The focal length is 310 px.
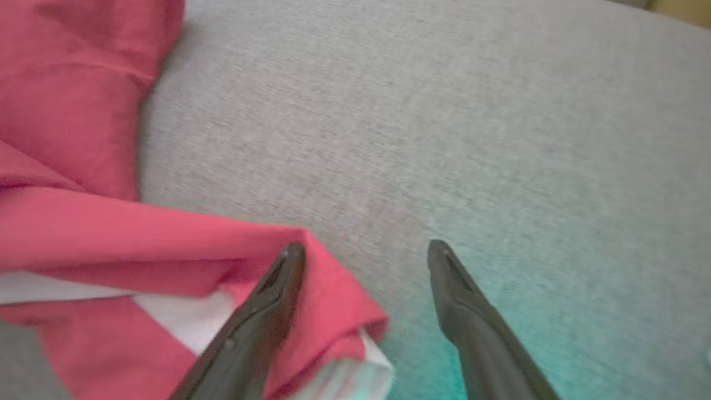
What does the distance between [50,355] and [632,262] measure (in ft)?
0.653

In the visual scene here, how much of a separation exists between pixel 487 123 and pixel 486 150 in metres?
0.015

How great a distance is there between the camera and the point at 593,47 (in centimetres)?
16.2

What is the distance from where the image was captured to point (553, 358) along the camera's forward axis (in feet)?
0.303

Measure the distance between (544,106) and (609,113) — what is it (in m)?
0.029

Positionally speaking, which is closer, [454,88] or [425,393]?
[425,393]

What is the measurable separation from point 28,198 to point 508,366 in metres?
0.145

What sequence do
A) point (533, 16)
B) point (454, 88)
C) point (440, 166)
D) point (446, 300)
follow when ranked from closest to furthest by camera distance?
point (446, 300)
point (440, 166)
point (454, 88)
point (533, 16)

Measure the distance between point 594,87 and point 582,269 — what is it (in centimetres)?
9.4

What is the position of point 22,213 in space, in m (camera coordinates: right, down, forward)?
(-0.102, 0.004, 0.093)

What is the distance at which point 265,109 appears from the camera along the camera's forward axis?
14.9 centimetres

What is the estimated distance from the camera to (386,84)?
0.497ft

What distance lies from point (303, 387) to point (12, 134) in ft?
0.457

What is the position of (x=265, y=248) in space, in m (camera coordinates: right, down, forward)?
(-0.030, 0.016, 0.103)

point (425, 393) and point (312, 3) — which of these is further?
point (312, 3)

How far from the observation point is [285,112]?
14.7 centimetres

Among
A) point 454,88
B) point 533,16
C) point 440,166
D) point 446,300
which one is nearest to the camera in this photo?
point 446,300

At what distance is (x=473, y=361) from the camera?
0.224ft

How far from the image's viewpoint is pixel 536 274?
0.105 meters

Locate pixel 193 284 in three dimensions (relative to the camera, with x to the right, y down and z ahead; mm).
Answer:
(-54, 28, 102)

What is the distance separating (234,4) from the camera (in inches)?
7.72

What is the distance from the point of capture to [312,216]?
12.1cm

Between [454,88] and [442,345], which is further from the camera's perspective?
[454,88]
